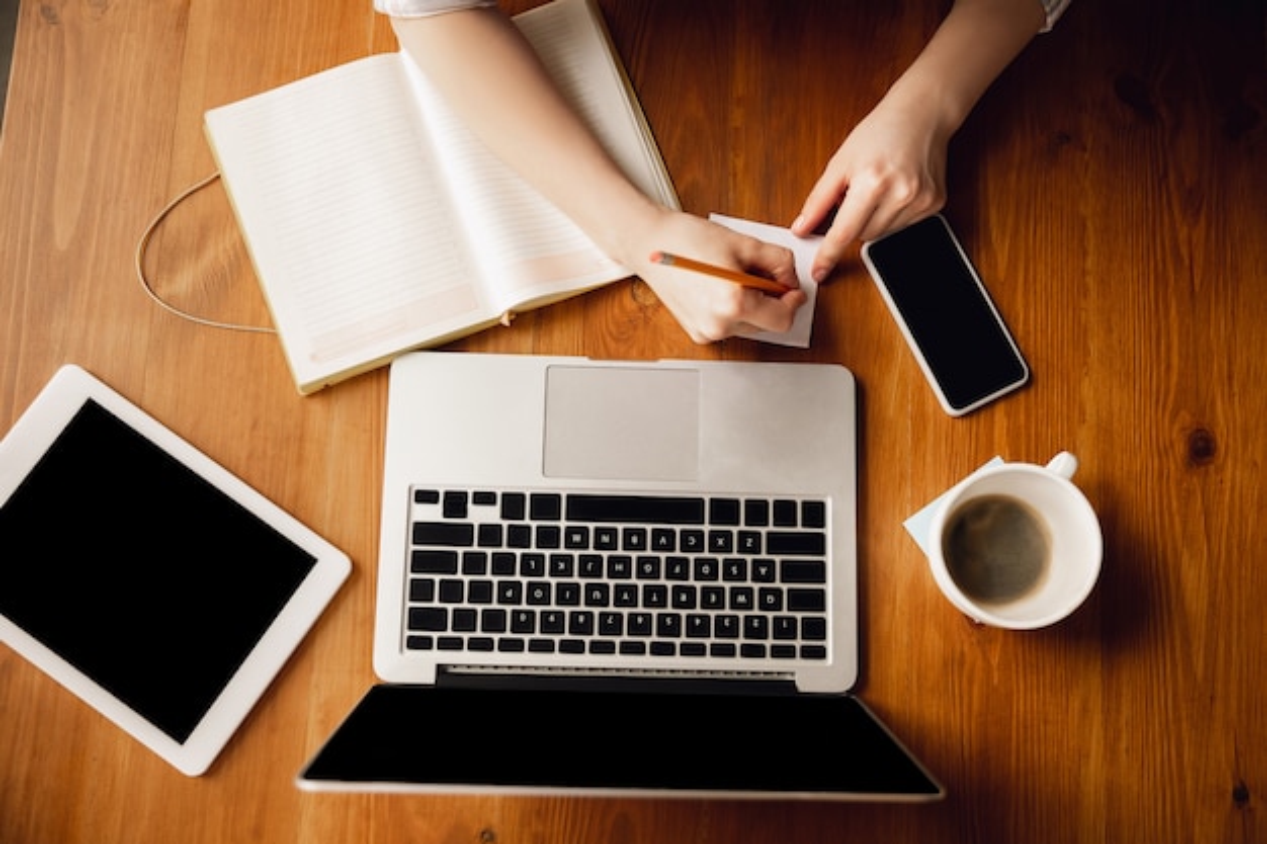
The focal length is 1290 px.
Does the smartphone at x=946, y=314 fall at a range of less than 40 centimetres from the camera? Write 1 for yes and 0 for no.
0
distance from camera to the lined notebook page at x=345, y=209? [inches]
about 33.4 inches
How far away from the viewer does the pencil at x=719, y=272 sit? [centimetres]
about 77.4 centimetres
